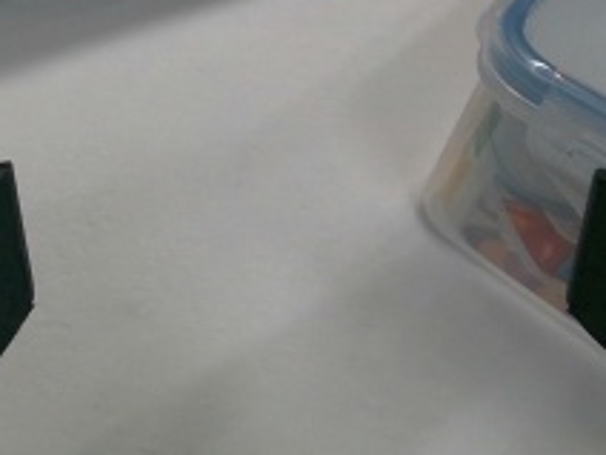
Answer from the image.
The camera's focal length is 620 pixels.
the depth at the point at 181,12?
a. 0.229 m b. 0.118 m
=> a
the depth at the point at 112,184?
a. 0.124 m b. 0.364 m c. 0.254 m d. 0.178 m
=> d
the depth at the point at 195,407?
a. 0.493 m b. 0.909 m c. 0.145 m d. 0.267 m
=> c
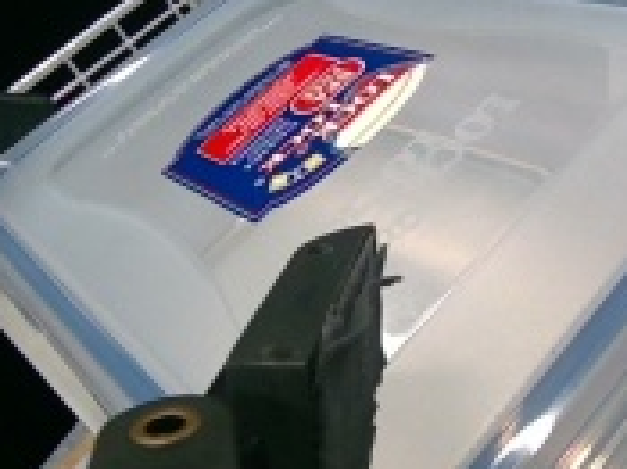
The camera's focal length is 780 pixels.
the depth at the box at 481,191?
a. 0.176 m b. 0.113 m c. 0.072 m
=> b
the depth at the point at 424,259?
a. 0.206 m b. 0.106 m
=> b
the depth at the point at 625,230?
a. 0.055 m b. 0.089 m
=> b
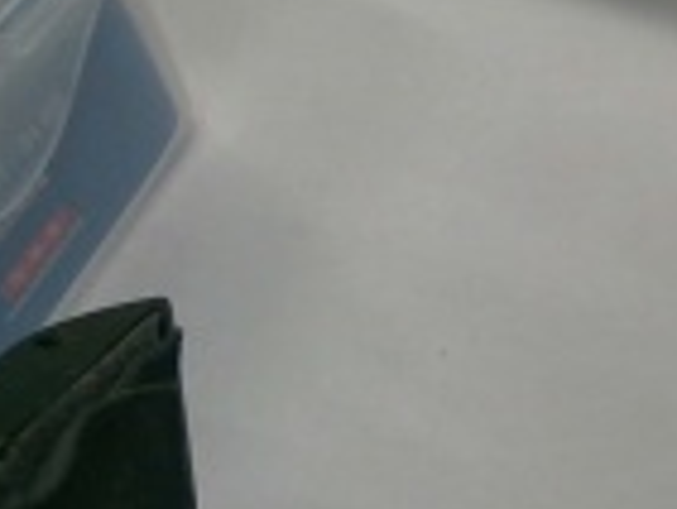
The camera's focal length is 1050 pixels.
the depth at the point at 568,396?
a. 0.173 m b. 0.108 m c. 0.042 m d. 0.067 m
=> a
the depth at the point at 592,496?
a. 0.036 m b. 0.076 m c. 0.161 m
=> c
the depth at the point at 501,208?
a. 0.202 m b. 0.119 m
=> a
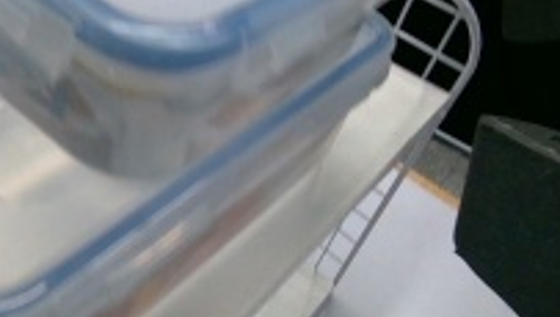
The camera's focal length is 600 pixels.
the depth at the point at 186,64?
a. 0.187 m b. 0.315 m c. 0.111 m
=> c
the depth at the large box at 51,197?
a. 0.134 m b. 0.070 m c. 0.019 m d. 0.037 m
=> a
the depth at the point at 166,147?
a. 0.038 m b. 0.020 m c. 0.071 m d. 0.132 m
=> d
